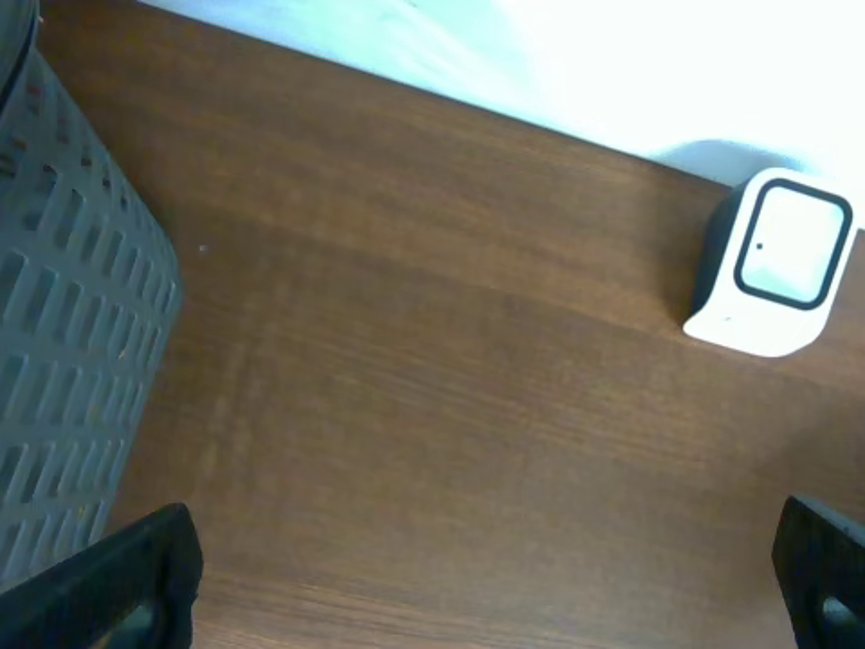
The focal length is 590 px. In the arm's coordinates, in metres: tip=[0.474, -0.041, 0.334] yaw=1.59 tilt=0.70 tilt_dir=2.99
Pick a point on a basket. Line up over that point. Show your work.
Basket: pixel (47, 282)
Spot straight below the gripper: (421, 479)
Offset right in the image ≈ -0.169 m
Offset up in the image ≈ 0.085 m
Image right, in the arm's axes = (cos(yaw), sin(yaw)) = (cos(1.59), sin(1.59)) = (-0.019, 1.000)
Image up, in the arm's axes = (-sin(yaw), cos(yaw)) = (-1.000, -0.019)
Move = offset right × image right + offset up × image up = -0.169 × (-0.019, 1.000) + 0.085 × (-1.000, -0.019) = (-0.082, -0.171) m
Target = tip + move = (0.474, -0.041) + (-0.082, -0.171) = (0.392, -0.212) m
Length of the move = √((-0.082)² + (-0.171)²) = 0.190 m
Lined up before moving (within 0.02 m)? 0.190 ≥ 0.02, so no
